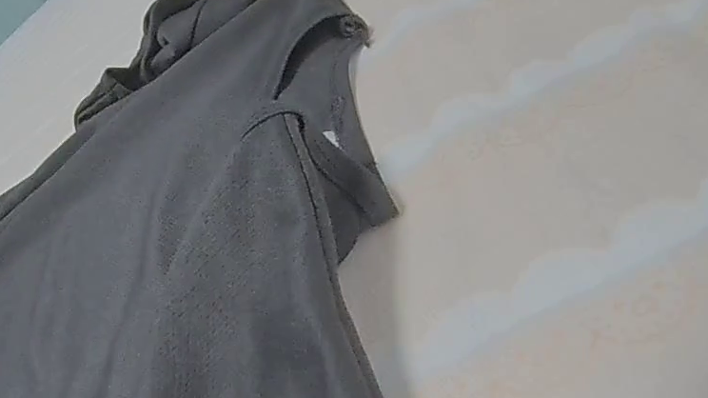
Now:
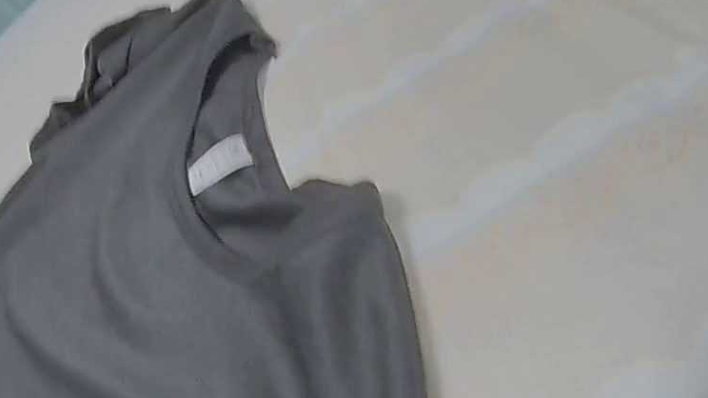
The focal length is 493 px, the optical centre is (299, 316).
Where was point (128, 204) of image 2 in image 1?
[189, 191]
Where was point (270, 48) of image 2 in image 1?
[363, 33]
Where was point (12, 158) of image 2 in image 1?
[54, 129]
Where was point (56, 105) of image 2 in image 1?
[109, 73]
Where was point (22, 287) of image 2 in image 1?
[56, 271]
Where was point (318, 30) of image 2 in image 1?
[420, 20]
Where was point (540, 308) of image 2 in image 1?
[705, 382]
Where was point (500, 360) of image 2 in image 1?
out of view
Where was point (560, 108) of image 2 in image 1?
out of view
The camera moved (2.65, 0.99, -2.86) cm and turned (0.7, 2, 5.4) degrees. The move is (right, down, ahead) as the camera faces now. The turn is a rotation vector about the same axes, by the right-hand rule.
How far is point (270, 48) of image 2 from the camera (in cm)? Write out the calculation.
In image 1: (363, 33)
Lens distortion: too large to triangulate
Depth ≈ 25.1 cm
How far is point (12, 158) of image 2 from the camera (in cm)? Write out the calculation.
In image 1: (54, 129)
Lens distortion: too large to triangulate
Depth ≈ 43.7 cm
